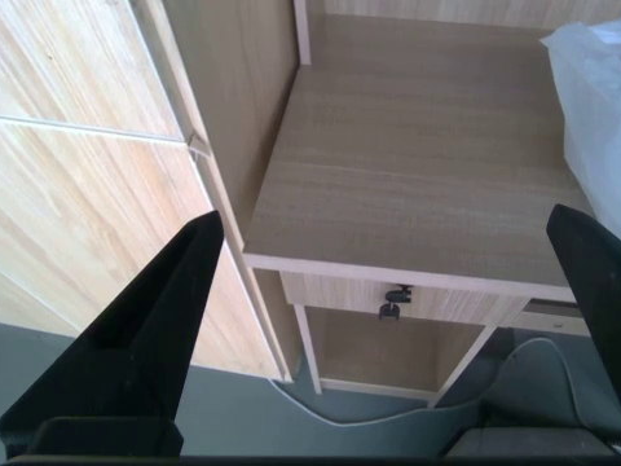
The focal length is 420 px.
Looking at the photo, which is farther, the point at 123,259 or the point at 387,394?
the point at 387,394

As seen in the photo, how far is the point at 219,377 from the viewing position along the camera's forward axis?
1.088 m

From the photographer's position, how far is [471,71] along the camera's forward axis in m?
0.614

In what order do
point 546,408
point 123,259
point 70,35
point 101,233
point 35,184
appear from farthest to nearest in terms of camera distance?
1. point 546,408
2. point 123,259
3. point 101,233
4. point 35,184
5. point 70,35

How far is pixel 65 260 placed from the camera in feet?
2.178

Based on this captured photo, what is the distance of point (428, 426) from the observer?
98.5 cm

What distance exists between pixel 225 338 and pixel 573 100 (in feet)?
2.225

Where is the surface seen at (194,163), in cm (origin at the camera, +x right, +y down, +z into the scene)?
(-10.6, -6.4, 41.0)

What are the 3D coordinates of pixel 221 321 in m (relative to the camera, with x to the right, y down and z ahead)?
(-0.150, 0.154, 0.749)

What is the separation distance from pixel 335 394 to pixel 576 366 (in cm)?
62.0

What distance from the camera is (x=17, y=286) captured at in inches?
32.73

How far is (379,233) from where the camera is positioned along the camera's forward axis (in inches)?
17.90

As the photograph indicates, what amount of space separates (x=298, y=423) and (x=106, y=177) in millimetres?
772

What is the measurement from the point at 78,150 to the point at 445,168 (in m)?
0.392

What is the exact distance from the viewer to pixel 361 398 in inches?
40.73

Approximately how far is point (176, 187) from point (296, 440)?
764 mm

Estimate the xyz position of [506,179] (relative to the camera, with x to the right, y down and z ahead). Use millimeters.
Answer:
(233, -63, 493)

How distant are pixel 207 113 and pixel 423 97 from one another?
321 millimetres

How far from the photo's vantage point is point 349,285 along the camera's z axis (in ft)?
1.622

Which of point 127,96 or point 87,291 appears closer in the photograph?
point 127,96

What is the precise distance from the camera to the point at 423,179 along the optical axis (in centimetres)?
49.8

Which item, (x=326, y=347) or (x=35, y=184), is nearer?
(x=35, y=184)

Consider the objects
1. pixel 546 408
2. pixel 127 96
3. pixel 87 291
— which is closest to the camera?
pixel 127 96
